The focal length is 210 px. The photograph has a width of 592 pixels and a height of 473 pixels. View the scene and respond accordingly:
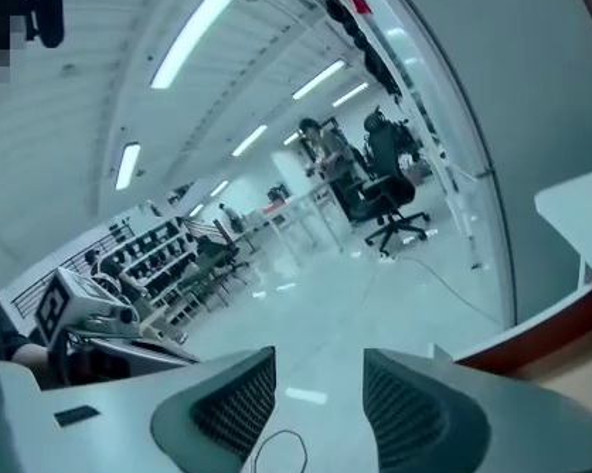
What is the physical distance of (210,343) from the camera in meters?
2.248

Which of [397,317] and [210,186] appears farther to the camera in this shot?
[210,186]

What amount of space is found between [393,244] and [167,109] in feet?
11.614

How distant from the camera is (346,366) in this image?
1058 millimetres

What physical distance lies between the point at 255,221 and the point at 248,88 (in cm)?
244.6

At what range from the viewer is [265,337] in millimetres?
1773

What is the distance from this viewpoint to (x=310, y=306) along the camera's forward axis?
1.847 metres

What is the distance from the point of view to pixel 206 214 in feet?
14.798

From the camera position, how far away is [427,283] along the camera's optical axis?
1.228 m

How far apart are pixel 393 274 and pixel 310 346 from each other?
32.85 inches

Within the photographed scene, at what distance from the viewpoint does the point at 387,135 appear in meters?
1.606

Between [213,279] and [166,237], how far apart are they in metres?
1.636

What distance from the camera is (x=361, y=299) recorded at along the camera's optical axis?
1.514 m

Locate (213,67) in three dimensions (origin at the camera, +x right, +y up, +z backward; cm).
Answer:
(-118.6, 233.5, -246.0)

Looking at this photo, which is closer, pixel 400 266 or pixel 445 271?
pixel 445 271

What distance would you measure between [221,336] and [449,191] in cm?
253.6

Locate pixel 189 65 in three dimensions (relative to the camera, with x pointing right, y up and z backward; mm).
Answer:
(-1389, 2150, -2180)

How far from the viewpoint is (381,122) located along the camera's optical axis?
1638 mm

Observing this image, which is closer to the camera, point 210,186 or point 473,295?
point 473,295

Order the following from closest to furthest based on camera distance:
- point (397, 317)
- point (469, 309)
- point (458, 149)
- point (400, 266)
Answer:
point (458, 149), point (469, 309), point (397, 317), point (400, 266)

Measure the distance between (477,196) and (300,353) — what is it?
1.366 m

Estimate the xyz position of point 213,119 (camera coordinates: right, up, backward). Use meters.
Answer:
(-1.528, 2.117, -3.539)

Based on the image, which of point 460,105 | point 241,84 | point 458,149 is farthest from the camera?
point 241,84
